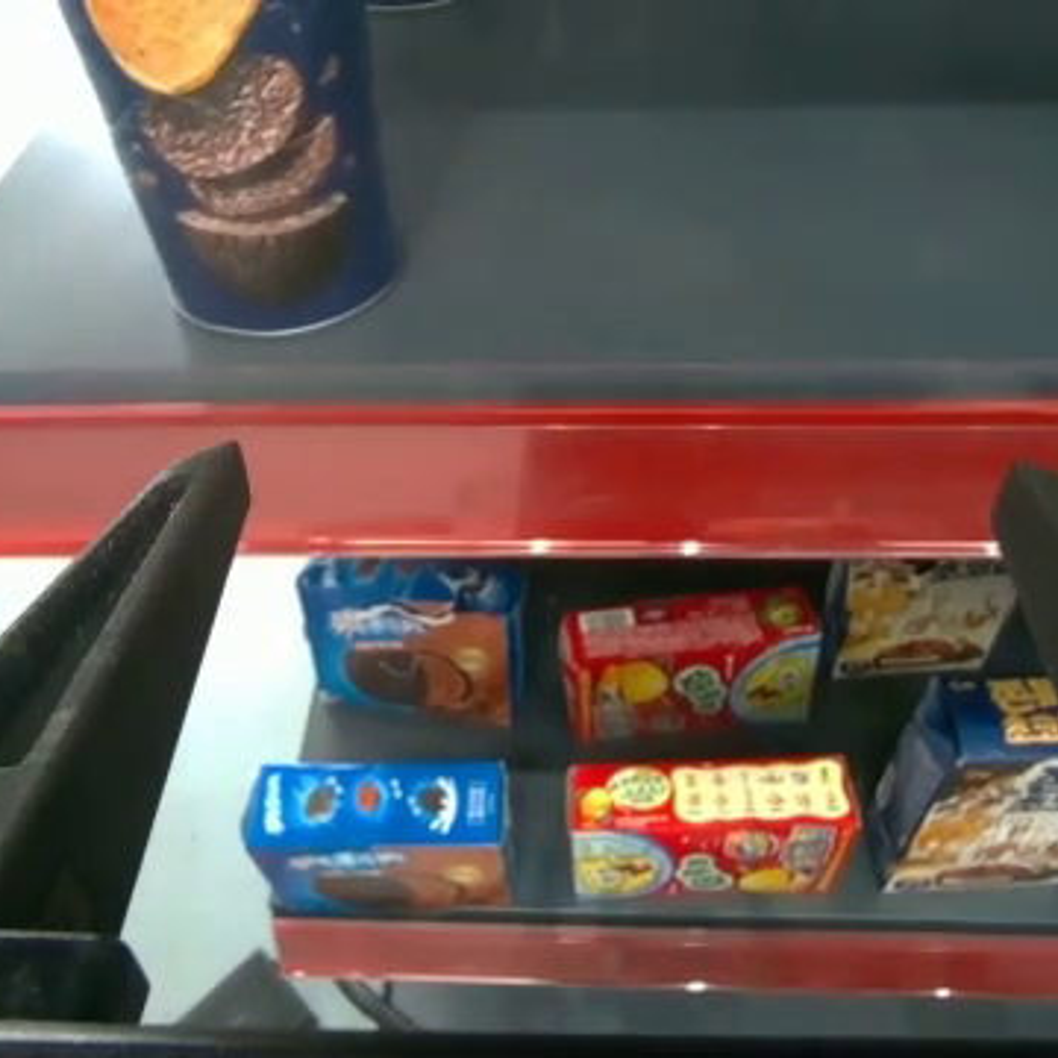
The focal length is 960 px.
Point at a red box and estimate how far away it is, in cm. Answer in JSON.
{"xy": [683, 824], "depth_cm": 46.7}
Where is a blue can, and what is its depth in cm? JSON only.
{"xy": [233, 86], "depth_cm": 20.1}
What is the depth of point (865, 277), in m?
0.258
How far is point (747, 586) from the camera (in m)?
0.545
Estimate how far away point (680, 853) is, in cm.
48.0
